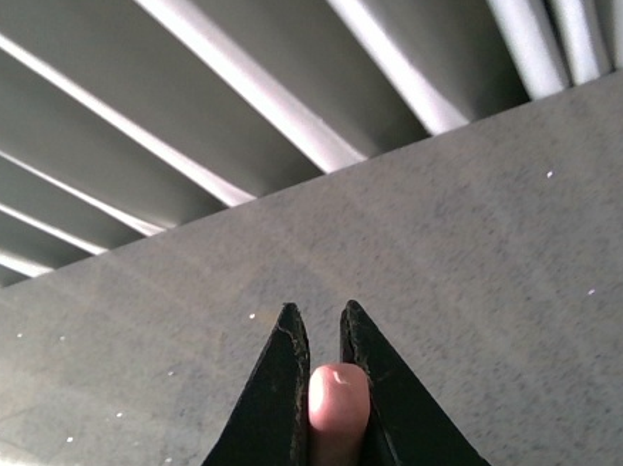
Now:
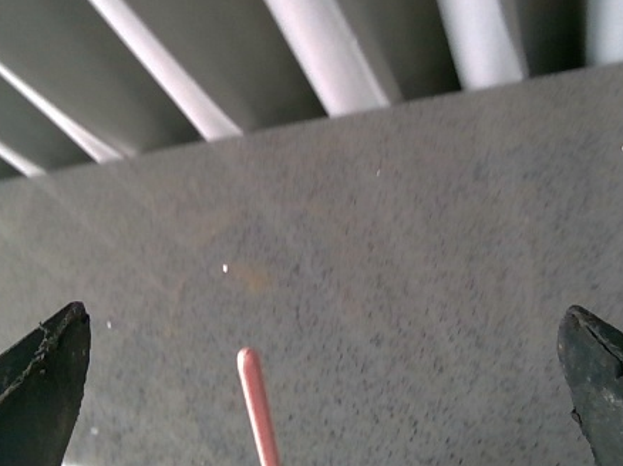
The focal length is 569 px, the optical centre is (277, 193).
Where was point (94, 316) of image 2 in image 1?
[158, 369]
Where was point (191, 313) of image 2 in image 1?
[230, 356]
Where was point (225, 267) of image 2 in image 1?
[252, 315]
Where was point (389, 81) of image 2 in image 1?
[362, 141]
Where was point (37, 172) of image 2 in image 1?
[102, 251]
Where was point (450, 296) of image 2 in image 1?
[421, 318]
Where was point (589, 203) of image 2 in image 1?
[523, 227]
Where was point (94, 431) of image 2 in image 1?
[168, 460]
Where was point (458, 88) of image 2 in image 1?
[422, 136]
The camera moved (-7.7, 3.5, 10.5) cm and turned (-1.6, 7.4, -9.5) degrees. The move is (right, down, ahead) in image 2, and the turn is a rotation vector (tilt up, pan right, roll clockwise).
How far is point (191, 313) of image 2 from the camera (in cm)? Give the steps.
Same point in image 1: (230, 356)
Lens distortion: small
With the camera's turn undone = (230, 356) rotated by (1.6, -7.4, 9.5) degrees = (130, 326)
Parallax in x = 130 − 191 = -61 px
Pixels from centre = 130 − 277 = -147 px
Depth = (focal length × move right − pixels from centre × move ahead) / parallax = (569 × (-7.7) − (-147) × 10.5) / (-61) = (-4381.3 − (-1543.5)) / (-61) = -2837.8 / (-61) = 46.5 cm
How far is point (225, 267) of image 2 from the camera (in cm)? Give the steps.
Same point in image 1: (252, 315)
Lens distortion: small
With the camera's turn undone = (252, 315) rotated by (1.6, -7.4, 9.5) degrees = (159, 288)
Parallax in x = 159 − 225 = -66 px
Pixels from centre = 159 − 277 = -118 px
Depth = (focal length × move right − pixels from centre × move ahead) / parallax = (569 × (-7.7) − (-118) × 10.5) / (-66) = (-4381.3 − (-1239)) / (-66) = -3142.3 / (-66) = 47.6 cm
